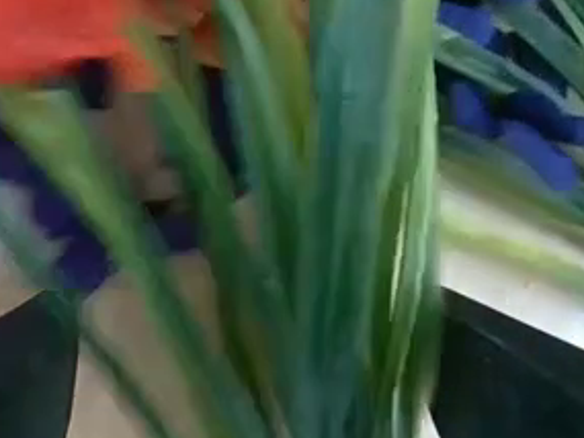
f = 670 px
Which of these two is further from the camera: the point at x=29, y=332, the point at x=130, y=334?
The point at x=130, y=334.

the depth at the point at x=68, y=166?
9.8 cm.

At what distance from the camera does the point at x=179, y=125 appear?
10.2 cm.

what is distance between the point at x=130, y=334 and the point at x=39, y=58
5.1 cm.

